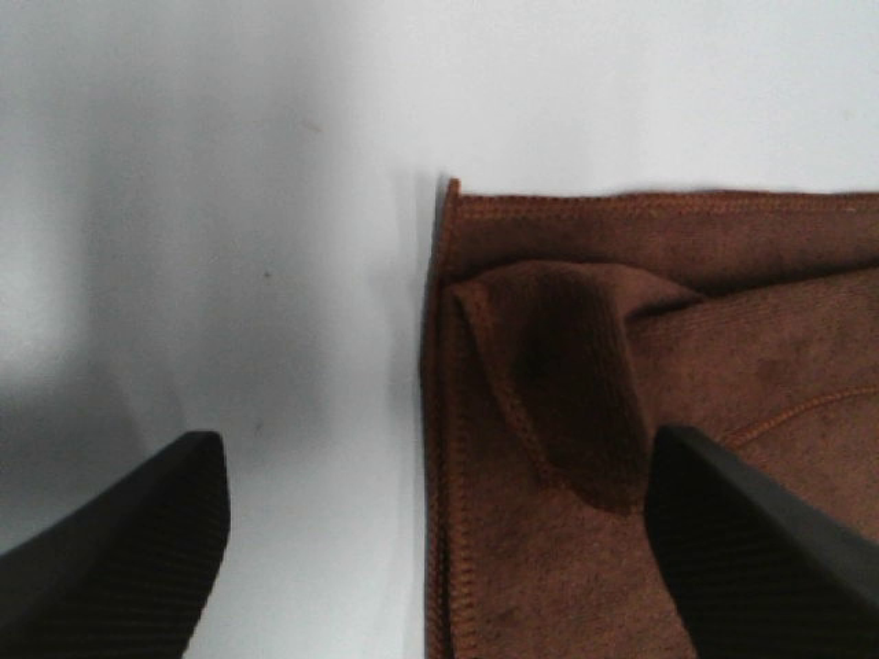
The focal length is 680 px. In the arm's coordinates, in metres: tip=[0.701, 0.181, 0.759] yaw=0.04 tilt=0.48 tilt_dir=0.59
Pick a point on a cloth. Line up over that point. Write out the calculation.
Cloth: pixel (591, 323)
Where the gripper would land: (372, 423)
Offset right in the picture ≈ 0.042 m
Offset up in the picture ≈ 0.024 m
Picture right, in the arm's axes = (cos(yaw), sin(yaw)) = (cos(0.04), sin(0.04)) = (0.999, 0.040)
Picture up, in the arm's axes = (-sin(yaw), cos(yaw)) = (-0.040, 0.999)
Move = offset right × picture right + offset up × picture up = 0.042 × (0.999, 0.040) + 0.024 × (-0.040, 0.999) = (0.041, 0.026) m
New position = tip + move = (0.701, 0.181) + (0.041, 0.026) = (0.742, 0.207) m
Length of the move = √(0.041² + 0.026²) = 0.049 m
Already lined up (within 0.02 m)? 0.049 ≥ 0.02, so no
